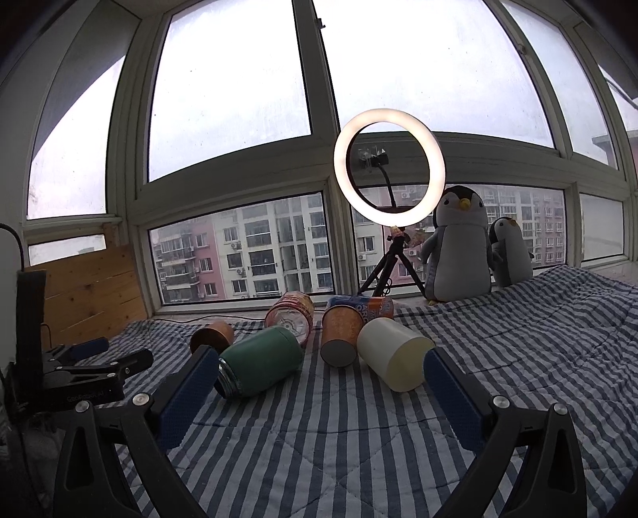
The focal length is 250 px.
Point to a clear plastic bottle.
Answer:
(291, 315)

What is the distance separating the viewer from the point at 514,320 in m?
0.361

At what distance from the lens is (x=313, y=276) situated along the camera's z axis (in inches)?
28.44

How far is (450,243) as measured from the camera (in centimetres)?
52.7

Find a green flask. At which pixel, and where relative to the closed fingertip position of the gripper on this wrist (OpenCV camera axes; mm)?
[259, 361], offset (-78, 72, 165)

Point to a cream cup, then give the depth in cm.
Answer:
(395,359), 25.4 cm

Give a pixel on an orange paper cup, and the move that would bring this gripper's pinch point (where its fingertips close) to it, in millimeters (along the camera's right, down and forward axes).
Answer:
(339, 335), offset (26, 48, 214)

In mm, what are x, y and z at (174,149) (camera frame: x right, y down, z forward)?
(-478, -416, 624)

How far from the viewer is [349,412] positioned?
250mm

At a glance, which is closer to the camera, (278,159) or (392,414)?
(392,414)

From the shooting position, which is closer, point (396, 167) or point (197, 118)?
point (396, 167)

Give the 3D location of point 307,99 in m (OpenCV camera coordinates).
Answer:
(-0.034, -0.486, 0.548)

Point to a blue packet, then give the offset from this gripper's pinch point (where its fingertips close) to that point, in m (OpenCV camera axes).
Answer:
(363, 305), offset (0.078, 0.017, 0.315)

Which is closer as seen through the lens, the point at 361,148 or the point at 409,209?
the point at 409,209

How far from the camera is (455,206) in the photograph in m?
0.510

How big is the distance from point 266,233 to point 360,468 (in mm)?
642

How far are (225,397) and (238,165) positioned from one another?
0.564 metres

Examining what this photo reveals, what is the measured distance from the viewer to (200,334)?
37.5cm

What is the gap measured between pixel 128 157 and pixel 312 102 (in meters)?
0.672

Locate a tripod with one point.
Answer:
(396, 246)

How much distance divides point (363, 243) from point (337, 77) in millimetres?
525

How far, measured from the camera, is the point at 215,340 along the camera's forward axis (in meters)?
0.389

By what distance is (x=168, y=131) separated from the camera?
61.1 cm
